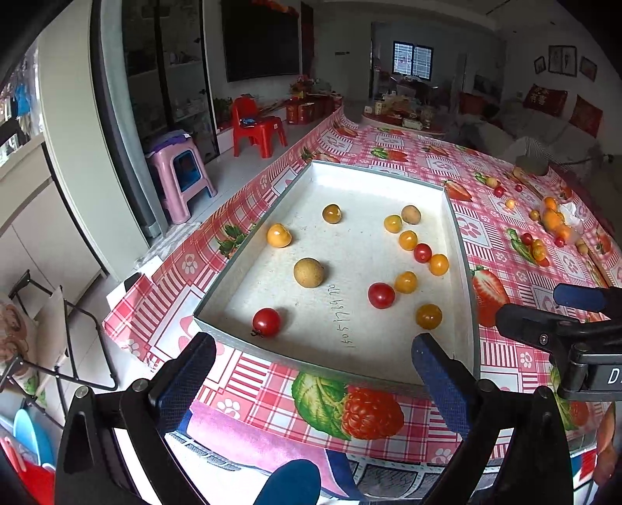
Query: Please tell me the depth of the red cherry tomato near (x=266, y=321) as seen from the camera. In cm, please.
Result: The depth is 17.2 centimetres.
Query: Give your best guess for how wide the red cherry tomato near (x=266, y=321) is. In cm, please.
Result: About 2.2 centimetres across.
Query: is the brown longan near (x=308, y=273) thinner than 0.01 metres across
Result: No.
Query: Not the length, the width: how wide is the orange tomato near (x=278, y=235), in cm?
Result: Somewhere near 2.6 centimetres.
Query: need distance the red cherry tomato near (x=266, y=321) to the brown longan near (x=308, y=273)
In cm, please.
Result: It comes to 5.3 centimetres.
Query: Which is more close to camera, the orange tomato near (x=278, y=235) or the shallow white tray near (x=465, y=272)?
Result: The shallow white tray is in front.
